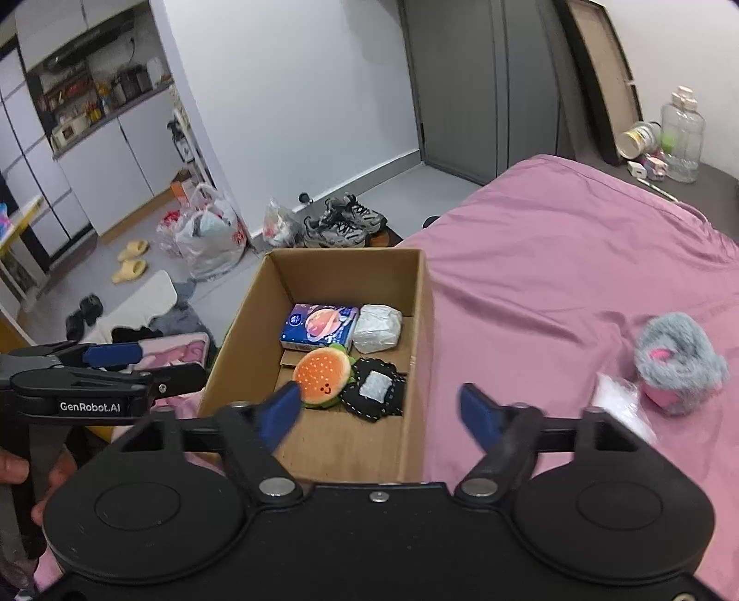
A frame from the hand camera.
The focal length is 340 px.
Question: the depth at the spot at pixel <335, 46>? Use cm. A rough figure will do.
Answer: 104 centimetres.

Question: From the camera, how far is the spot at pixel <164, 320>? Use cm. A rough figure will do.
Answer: 113 centimetres.

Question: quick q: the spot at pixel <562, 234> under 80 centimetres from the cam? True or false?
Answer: True.

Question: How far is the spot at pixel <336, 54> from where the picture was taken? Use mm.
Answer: 1066 millimetres.

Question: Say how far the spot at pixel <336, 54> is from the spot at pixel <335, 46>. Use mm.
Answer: 34 millimetres.

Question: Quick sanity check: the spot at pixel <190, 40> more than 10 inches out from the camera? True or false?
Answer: True.

